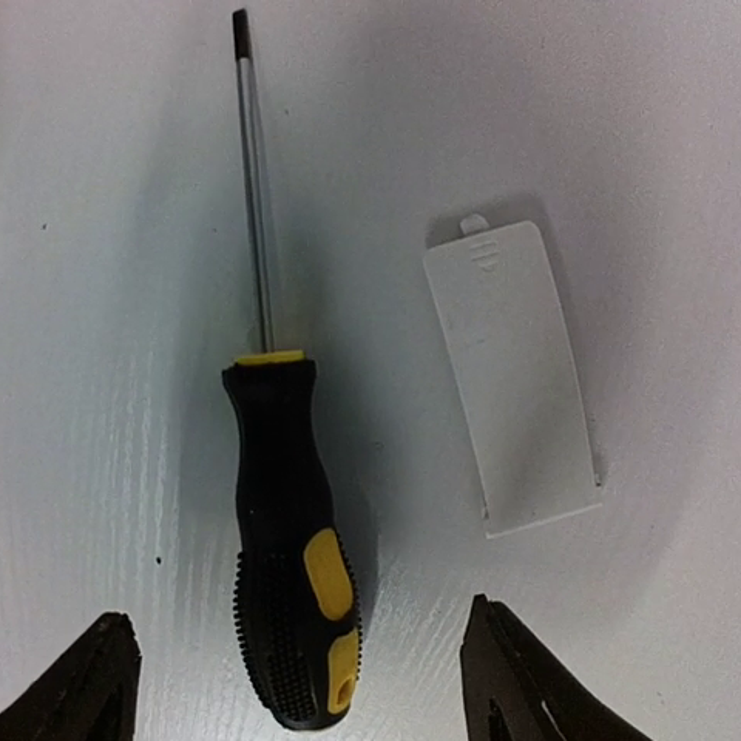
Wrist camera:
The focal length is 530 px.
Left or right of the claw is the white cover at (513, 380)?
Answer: right
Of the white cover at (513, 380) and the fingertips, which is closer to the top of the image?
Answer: the white cover at (513, 380)
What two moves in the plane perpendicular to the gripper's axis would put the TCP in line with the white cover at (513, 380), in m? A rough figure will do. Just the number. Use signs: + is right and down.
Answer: 0.04, -0.04
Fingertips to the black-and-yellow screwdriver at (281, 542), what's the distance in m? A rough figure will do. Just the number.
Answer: 0.02
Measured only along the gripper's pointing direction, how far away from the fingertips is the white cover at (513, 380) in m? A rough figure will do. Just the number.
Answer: 0.03
